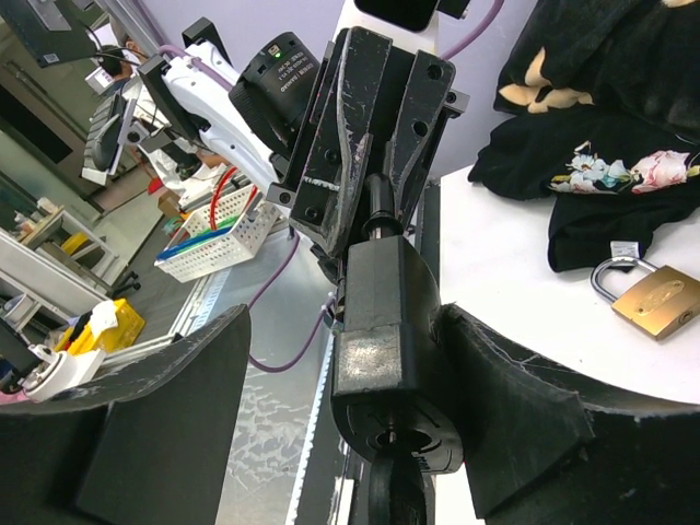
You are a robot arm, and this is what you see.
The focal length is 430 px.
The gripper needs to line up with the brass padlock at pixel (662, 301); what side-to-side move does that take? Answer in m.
About 0.288 m to the right.
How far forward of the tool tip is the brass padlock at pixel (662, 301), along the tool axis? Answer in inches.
Around 5.3 in to go.
